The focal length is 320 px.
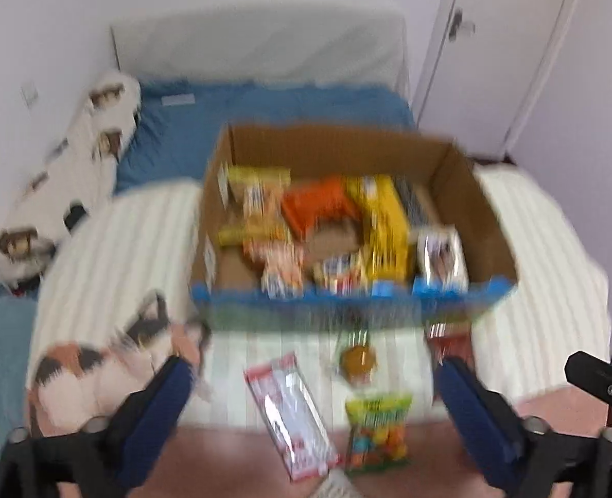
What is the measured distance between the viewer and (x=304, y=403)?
30.9 cm

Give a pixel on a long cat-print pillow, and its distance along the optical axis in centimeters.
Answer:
[69, 176], 85.7 centimeters

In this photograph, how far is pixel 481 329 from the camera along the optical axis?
1.170ft

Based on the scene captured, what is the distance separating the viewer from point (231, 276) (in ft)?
1.24

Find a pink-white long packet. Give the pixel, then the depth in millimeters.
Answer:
(291, 413), 303 millimeters

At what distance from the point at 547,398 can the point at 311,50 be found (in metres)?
1.68

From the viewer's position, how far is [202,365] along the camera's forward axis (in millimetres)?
316

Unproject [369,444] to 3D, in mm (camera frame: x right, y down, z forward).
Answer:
(67, 205, 283)

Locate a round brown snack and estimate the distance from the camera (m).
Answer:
[355,359], 0.328 m

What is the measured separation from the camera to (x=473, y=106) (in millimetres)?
1745

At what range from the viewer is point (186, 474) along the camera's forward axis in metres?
0.25

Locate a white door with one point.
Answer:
(507,21)

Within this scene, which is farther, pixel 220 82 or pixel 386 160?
pixel 220 82

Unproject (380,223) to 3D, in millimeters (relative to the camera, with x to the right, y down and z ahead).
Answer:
(94, -32, 394)

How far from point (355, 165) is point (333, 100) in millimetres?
1100

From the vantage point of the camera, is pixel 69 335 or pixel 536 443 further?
pixel 69 335

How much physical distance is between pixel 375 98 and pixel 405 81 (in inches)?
13.46

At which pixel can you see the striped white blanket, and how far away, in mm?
(543,248), 423 mm

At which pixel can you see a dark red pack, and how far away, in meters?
[453,341], 0.349 meters

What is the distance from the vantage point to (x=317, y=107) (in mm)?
1339

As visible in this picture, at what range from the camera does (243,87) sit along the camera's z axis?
1424 mm

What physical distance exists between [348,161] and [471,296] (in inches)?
10.32
